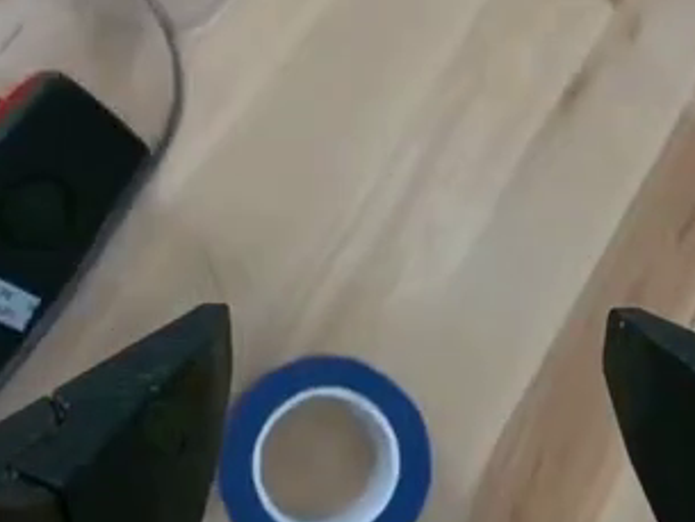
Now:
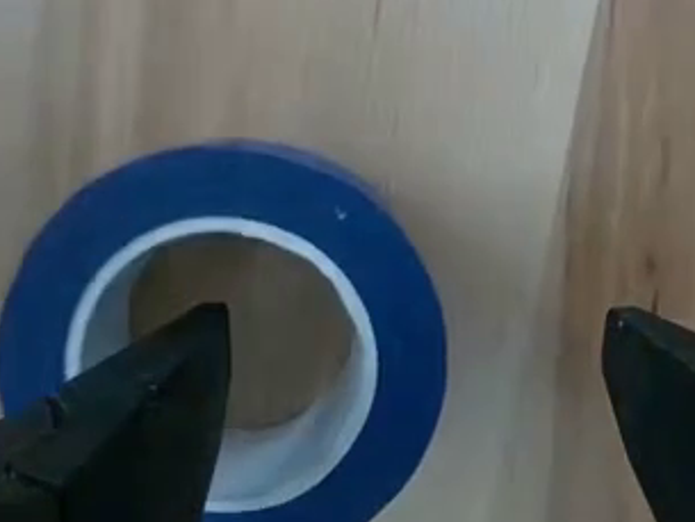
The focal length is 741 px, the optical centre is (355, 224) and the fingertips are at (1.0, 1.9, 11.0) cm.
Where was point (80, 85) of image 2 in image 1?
[295, 314]
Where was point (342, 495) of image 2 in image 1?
out of view
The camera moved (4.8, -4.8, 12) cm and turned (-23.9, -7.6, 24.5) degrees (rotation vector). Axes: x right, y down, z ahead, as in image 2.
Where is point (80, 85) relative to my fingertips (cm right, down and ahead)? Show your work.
Same point in image 1: (295, 314)
Lens distortion: small
Without the rotation = (295, 314) rotated by (23.9, 7.6, -24.5) degrees = (368, 3)
Parallax in x = 368 − 80 = 288 px
Pixels from centre = 368 − 355 = 13 px
Depth = (focal length × move right − pixels from centre × move ahead) ÷ parallax = (741 × 4.8 − 13 × 12) ÷ 288 = (3556.8 − 156) ÷ 288 = 3400.8 ÷ 288 = 11.8 cm
Right of the camera = (x − centre x) × depth ÷ focal length = (80 − 355) × 11.8 ÷ 741 = -4.4 cm
Down from the camera = (y − centre y) × depth ÷ focal length = (85 − 224) × 11.8 ÷ 741 = -2.2 cm
Offset = (right, down, depth) − fingertips = (-4.4, -2.2, 11.8) − (1.0, 1.9, 11.0) = (-5.4, -4.1, 0.8) cm
Between the fingers? no
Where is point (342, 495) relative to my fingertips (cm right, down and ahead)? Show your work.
Same point in image 1: out of view, so can't triangulate
Depth by eye ≈ 10.2 cm
Right of the camera = (x − centre x) × depth ÷ focal length = (342 − 355) × 10.2 ÷ 741 = -0.2 cm
Down from the camera = (y − centre y) × depth ÷ focal length = (495 − 224) × 10.2 ÷ 741 = 3.7 cm
Offset = (right, down, depth) − fingertips = (-0.2, 3.7, 10.2) − (1.0, 1.9, 11.0) = (-1.2, 1.8, -0.8) cm
Between the fingers? maybe
